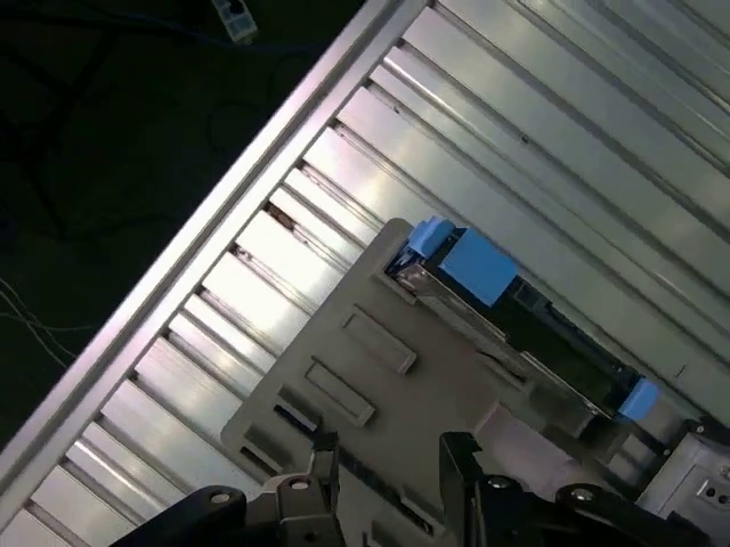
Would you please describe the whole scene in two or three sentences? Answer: The photo looks down on a shiny work surface with long parallel grooves, with a dark area beyond its edge. A grey plate with raised slots and recesses lies on it, and a dark, elongated part with bright blue pieces sits along one side of the plate. Black gripper fingers reach in from the bottom of the photo.
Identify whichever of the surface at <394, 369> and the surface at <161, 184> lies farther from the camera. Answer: The surface at <161, 184>
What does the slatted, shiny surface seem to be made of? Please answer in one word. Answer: Metal
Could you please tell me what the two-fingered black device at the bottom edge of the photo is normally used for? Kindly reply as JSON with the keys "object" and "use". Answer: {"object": "gripper", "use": "grasping and holding objects"}
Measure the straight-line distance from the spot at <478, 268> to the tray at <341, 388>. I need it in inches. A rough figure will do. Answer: 7 in
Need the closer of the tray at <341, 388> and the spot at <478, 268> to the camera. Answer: The spot at <478, 268>
